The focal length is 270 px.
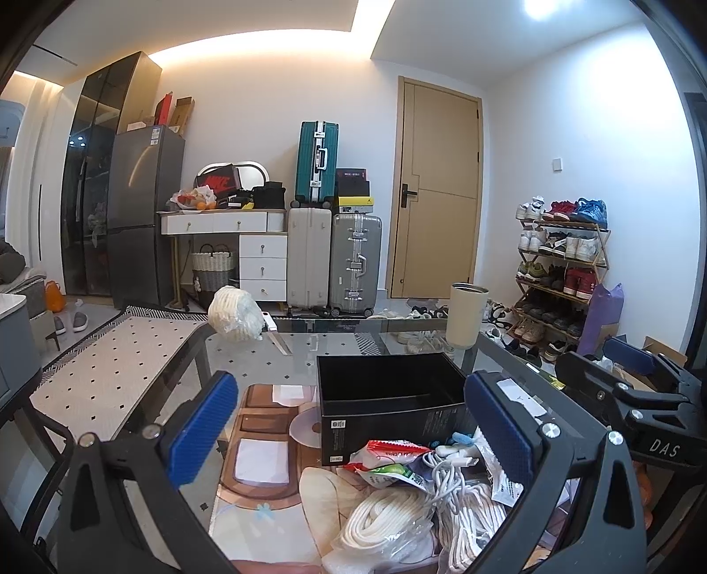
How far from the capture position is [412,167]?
219.0cm

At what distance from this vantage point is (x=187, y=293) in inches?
76.27

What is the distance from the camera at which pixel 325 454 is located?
0.761 feet

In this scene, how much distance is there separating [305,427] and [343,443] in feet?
0.269

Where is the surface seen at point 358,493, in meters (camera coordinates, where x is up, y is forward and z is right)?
(-0.188, 0.205, 0.006)

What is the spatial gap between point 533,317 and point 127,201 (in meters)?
2.966

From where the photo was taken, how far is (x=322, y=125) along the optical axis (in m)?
1.611

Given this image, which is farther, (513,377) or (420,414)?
(513,377)

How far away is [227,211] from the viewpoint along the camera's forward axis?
5.419 ft

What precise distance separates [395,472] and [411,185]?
7.830 feet

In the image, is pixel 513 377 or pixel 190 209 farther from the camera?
pixel 190 209

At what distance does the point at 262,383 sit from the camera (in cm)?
37.8

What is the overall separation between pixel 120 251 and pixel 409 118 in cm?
266.7

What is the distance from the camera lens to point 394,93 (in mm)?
1969

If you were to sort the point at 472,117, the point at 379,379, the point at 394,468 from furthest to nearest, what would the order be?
the point at 472,117 → the point at 379,379 → the point at 394,468

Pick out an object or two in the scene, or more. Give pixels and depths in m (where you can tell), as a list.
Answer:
- green packet (389,475): 0.170 m
- white charging cable (446,468)
- cream tumbler (466,314): 0.507 m
- bagged white rope coil (389,521)
- red-and-white packet (389,448): 0.202 m
- printed mat (270,464): 0.231 m

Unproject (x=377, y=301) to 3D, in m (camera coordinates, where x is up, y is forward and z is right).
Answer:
(-0.070, 2.309, 0.219)

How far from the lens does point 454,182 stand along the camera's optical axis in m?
2.281
